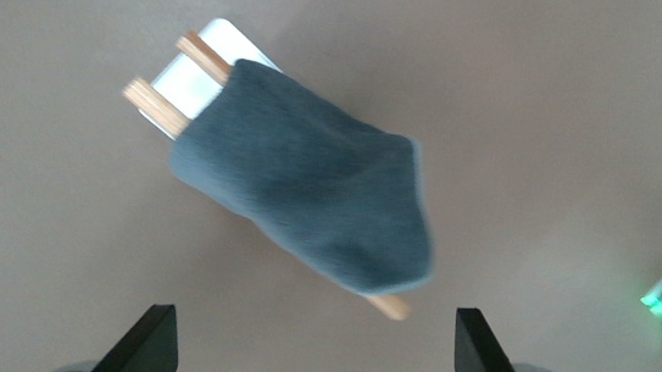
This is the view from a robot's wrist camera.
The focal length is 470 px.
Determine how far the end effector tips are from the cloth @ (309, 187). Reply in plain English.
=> Something like 14.8 cm.
